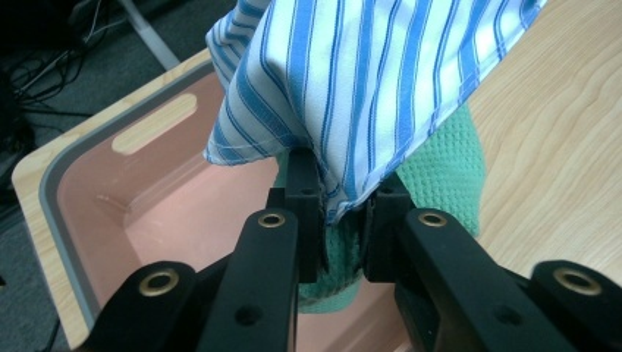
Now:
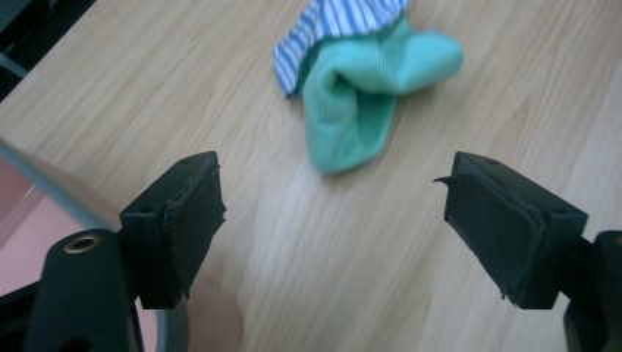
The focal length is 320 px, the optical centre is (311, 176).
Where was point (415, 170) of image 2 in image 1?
[578, 228]
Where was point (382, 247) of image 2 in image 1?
hidden
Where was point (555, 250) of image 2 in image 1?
on the gripper
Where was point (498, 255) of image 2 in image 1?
on the gripper
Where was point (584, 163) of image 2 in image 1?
out of view
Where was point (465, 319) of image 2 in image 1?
out of view
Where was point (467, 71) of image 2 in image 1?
out of view
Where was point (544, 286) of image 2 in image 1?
on the gripper
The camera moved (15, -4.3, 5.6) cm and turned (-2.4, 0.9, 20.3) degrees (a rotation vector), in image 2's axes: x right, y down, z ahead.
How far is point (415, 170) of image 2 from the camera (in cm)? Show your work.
Same point in image 1: (578, 228)
Lens distortion: small
With the camera's turn undone = (578, 228) rotated by (2.4, -0.9, -20.3) degrees = (569, 121)
Parallax in x = 569 - 415 = 154 px
Pixels from centre = 569 - 311 = 258 px
Depth = (focal length * move right - pixels from centre * move ahead) / parallax = (320 * 15 - 258 * 5.6) / 154 = (4800 - 1444.8) / 154 = 3355.2 / 154 = 21.8 cm
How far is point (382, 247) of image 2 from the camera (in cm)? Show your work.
Same point in image 1: hidden, so can't triangulate
Estimated depth: about 20.0 cm
